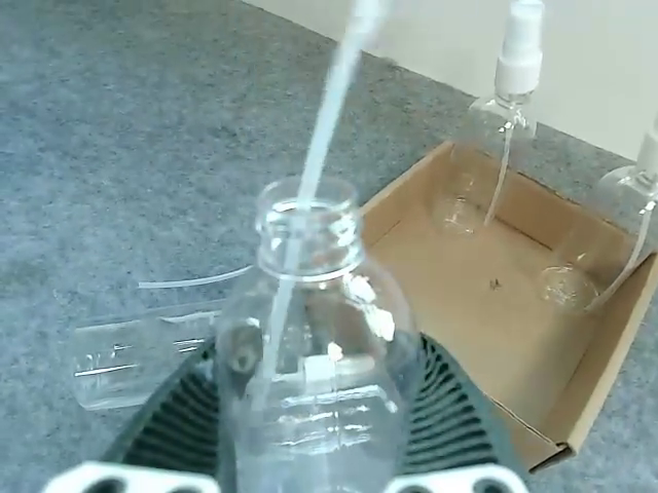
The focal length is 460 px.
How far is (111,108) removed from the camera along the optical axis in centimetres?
37.7

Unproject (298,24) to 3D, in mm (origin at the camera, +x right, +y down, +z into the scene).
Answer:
(-46, -245, 510)

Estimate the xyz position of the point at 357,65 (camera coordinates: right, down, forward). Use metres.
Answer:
(0.016, -0.180, 0.460)

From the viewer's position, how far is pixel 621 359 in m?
0.224

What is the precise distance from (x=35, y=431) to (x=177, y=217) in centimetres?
14.5

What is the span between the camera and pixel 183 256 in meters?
0.288

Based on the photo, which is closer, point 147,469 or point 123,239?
point 147,469

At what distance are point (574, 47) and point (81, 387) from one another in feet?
1.395

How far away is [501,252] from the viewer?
1.033 feet

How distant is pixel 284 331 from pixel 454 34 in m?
0.406

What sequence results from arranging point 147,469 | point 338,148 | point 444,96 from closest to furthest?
1. point 147,469
2. point 338,148
3. point 444,96

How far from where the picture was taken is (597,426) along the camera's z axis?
0.799 ft

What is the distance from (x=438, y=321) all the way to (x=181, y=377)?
0.656 feet

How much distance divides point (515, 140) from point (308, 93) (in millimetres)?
216

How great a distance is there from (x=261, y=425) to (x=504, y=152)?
0.737 ft

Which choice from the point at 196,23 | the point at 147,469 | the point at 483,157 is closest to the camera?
the point at 147,469

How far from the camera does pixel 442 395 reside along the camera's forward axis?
0.098 metres

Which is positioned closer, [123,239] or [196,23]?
[123,239]

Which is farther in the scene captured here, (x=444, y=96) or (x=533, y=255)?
(x=444, y=96)

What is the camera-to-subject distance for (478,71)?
436 millimetres

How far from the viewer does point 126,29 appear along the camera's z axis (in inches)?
18.22

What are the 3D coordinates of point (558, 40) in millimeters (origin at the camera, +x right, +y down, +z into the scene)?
(181, -172, 386)

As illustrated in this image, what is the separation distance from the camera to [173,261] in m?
0.285
